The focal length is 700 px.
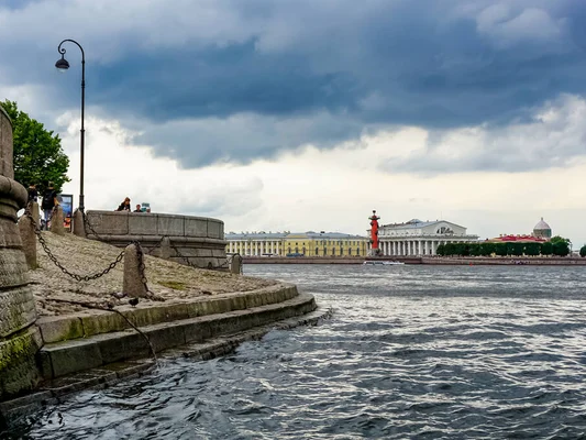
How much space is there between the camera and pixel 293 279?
1787 inches

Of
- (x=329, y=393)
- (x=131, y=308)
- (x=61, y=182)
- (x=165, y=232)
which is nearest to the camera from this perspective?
(x=329, y=393)

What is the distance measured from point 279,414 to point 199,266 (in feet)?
50.9

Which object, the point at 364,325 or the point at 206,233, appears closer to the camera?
the point at 364,325

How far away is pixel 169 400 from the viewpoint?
7.50 m

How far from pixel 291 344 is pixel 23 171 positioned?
2815cm

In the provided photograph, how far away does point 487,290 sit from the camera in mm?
32752

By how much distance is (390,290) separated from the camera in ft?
104

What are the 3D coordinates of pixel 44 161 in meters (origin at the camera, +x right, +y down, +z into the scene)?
(-13.25, -3.14, 37.45)

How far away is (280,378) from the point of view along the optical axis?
29.7 ft

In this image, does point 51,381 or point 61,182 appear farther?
point 61,182

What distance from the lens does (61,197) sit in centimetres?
2178

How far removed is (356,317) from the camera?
57.9 feet

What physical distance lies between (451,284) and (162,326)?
3184cm

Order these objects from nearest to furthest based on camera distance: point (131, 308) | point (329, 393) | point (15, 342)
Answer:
point (15, 342) < point (329, 393) < point (131, 308)

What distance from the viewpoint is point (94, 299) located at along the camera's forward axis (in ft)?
34.7

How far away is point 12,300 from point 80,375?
4.07 ft

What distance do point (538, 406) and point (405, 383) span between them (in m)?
1.74

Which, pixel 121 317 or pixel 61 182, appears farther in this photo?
pixel 61 182

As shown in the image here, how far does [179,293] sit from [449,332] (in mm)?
5581

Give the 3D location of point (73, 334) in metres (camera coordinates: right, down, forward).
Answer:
(-2.57, 1.34, 8.21)

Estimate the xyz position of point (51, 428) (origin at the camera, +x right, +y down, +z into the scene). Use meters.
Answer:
(-2.16, 1.86, 6.28)

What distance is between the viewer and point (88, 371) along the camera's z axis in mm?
7919
